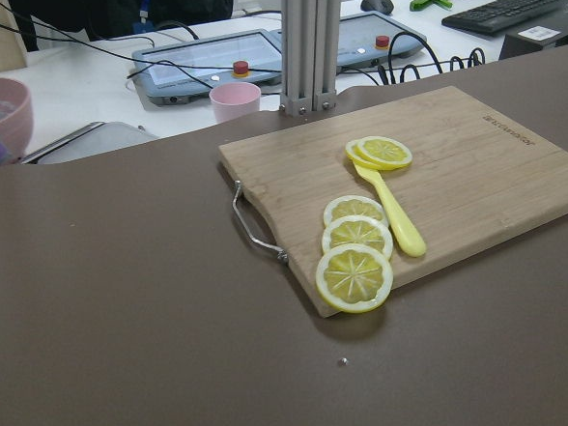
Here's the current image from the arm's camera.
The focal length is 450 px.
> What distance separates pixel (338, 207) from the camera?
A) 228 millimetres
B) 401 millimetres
B
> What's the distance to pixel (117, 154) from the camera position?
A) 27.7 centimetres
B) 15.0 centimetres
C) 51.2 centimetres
C
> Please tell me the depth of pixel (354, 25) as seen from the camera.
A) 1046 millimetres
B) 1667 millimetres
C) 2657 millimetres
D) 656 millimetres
A
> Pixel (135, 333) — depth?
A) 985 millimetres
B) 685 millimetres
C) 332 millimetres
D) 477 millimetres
C
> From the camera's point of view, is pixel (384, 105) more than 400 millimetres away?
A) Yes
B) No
A
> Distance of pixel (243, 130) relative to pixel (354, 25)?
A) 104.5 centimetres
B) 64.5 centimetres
B
